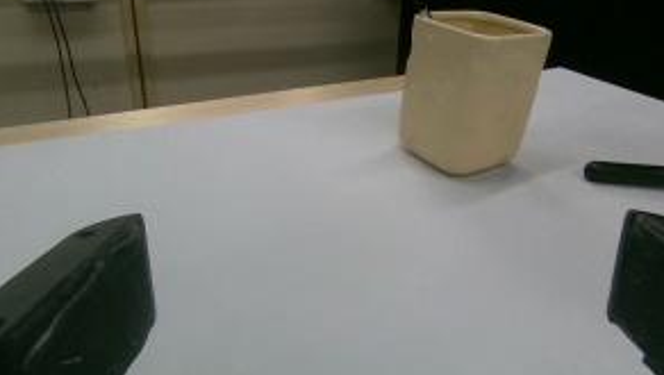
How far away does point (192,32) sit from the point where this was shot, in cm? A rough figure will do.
151 centimetres
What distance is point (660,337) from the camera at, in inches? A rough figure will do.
3 inches
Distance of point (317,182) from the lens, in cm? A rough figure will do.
36 centimetres
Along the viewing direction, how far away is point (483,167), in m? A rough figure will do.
0.38 metres
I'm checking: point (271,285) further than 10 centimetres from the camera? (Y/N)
Y
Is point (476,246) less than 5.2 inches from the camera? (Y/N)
N
